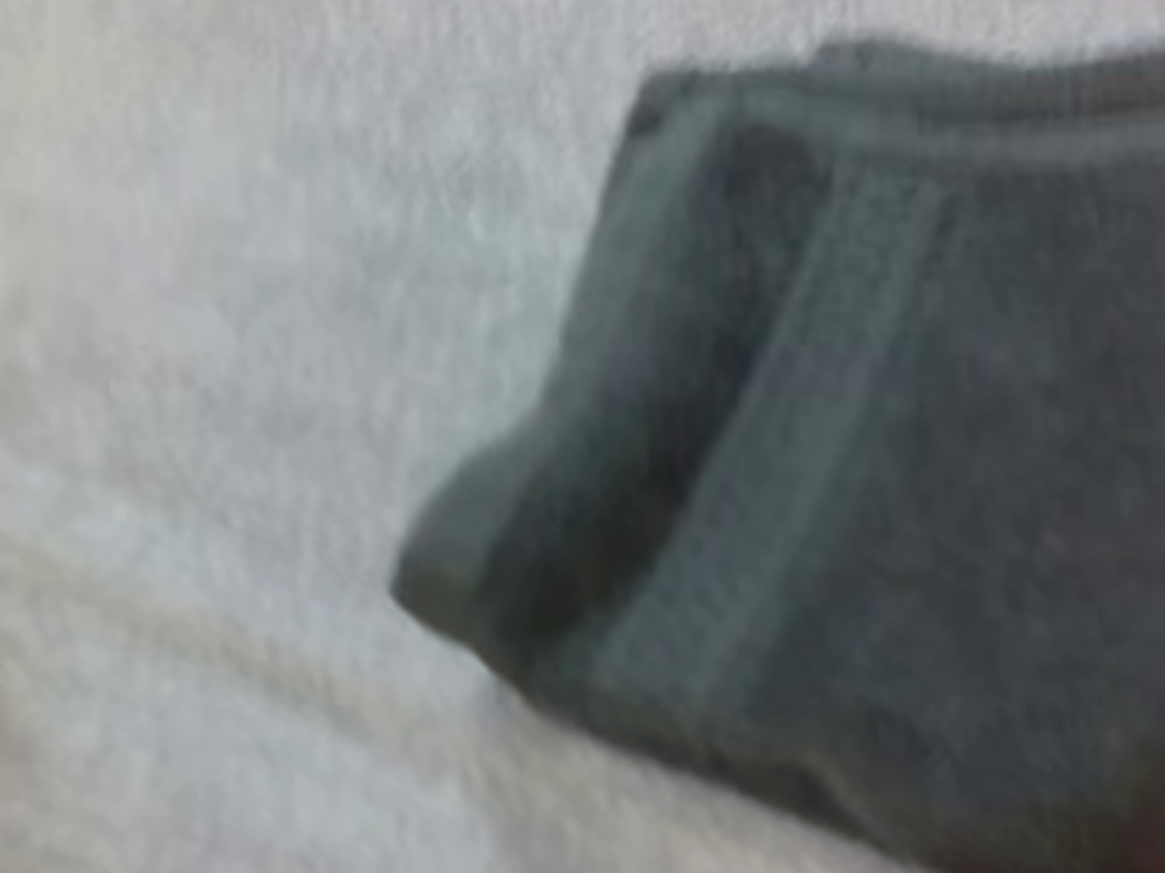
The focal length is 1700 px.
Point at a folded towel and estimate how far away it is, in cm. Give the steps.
Position in the image: (882, 464)
Opposite edges: (757, 796), (1068, 65)
Apparent size = sqrt((1068 - 757)^2 + (796 - 65)^2) = 794 px
Real size ≈ 16.6 cm
Distance from the camera = focal length * real size / apparent size = 1700 * 16.6 / 794 = 35.5 cm
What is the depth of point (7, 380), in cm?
52.7
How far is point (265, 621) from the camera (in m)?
0.467
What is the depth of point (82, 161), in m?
0.517
